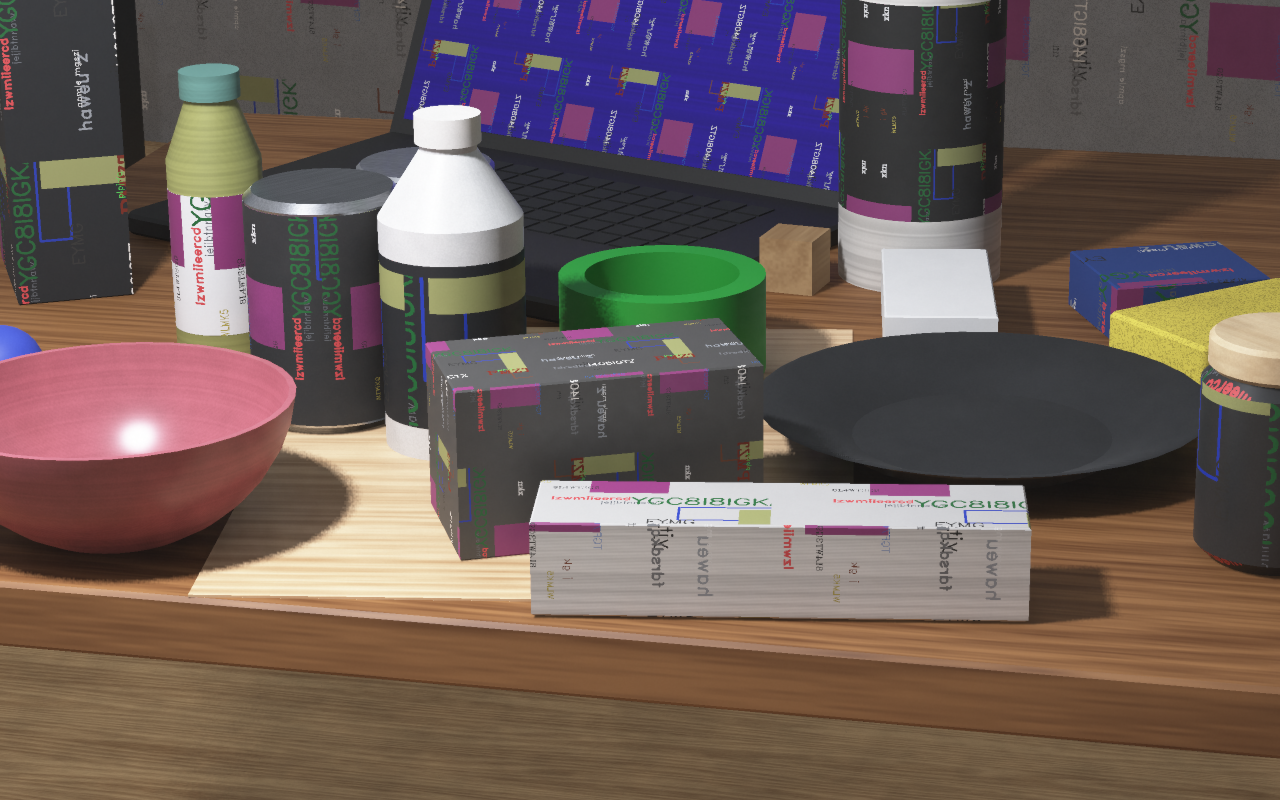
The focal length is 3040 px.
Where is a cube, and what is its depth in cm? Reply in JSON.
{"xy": [796, 259], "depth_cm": 161.0}
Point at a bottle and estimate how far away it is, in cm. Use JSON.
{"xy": [210, 207], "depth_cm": 148.8}
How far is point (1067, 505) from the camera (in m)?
1.31
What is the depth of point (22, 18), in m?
1.57
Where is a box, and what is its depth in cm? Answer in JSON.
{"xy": [584, 419], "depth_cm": 124.9}
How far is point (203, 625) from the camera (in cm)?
122.6
